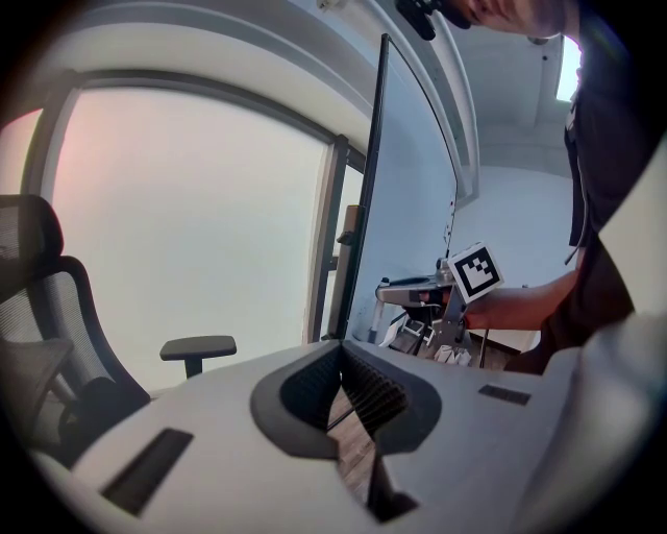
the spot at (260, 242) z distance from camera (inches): 33.0
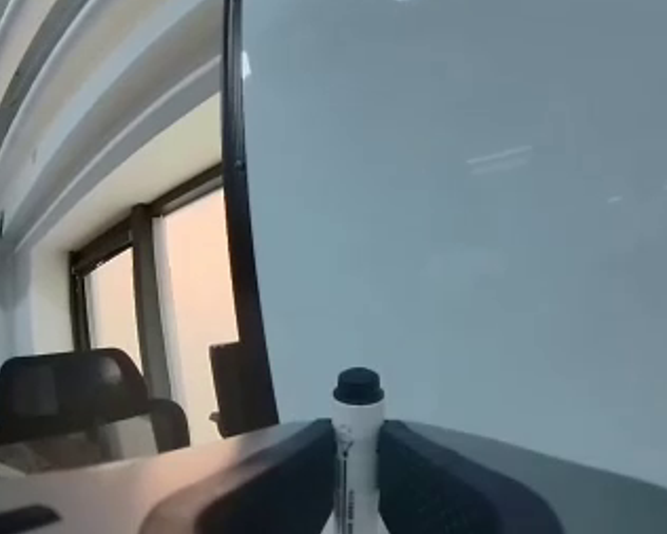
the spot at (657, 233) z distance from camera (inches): 4.0
